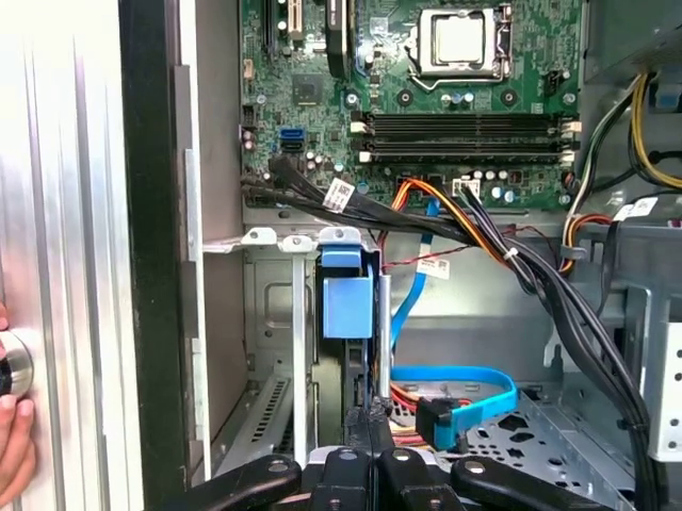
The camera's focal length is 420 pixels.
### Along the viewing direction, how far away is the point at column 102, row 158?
336 mm.

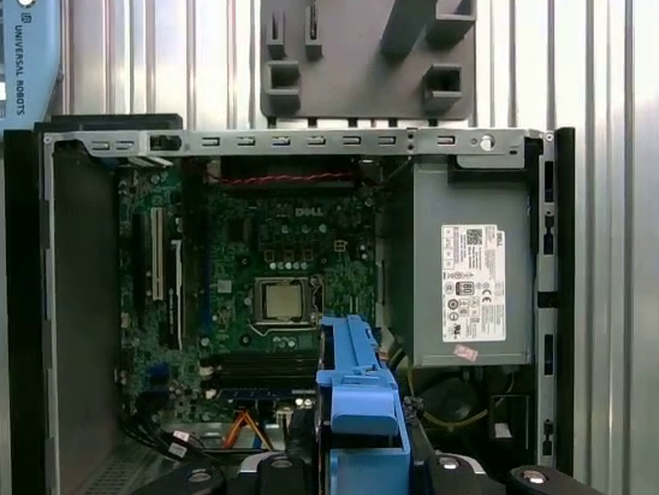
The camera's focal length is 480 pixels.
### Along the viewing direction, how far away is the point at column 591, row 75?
473 mm.

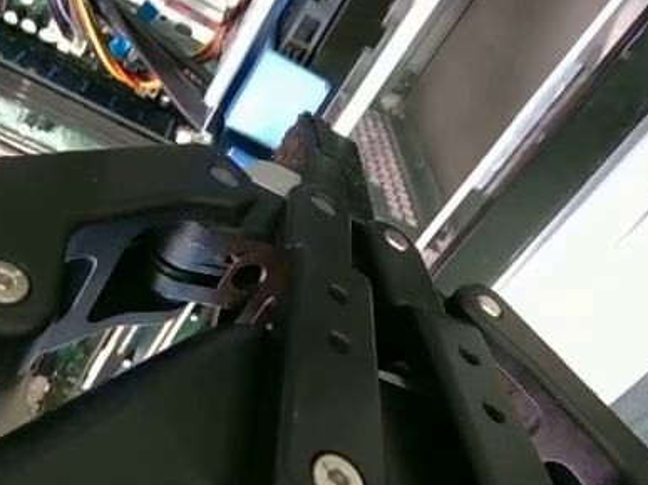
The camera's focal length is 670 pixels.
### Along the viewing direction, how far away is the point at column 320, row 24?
186 mm.

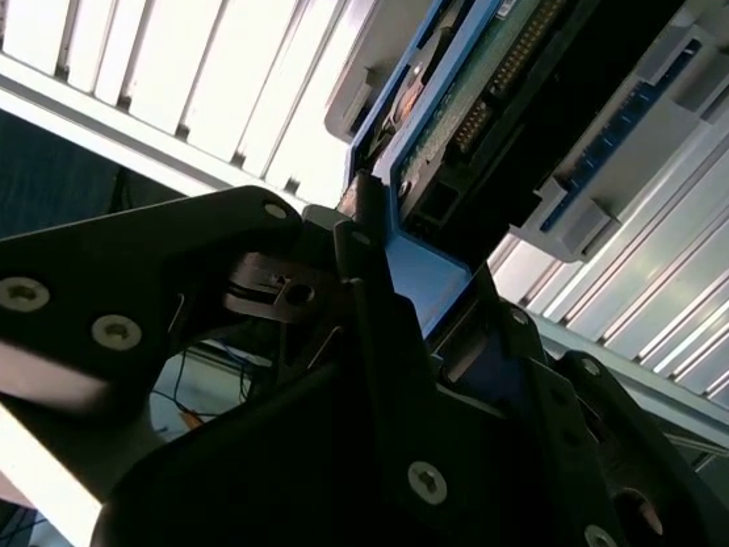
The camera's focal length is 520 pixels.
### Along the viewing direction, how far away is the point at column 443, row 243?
139 mm.

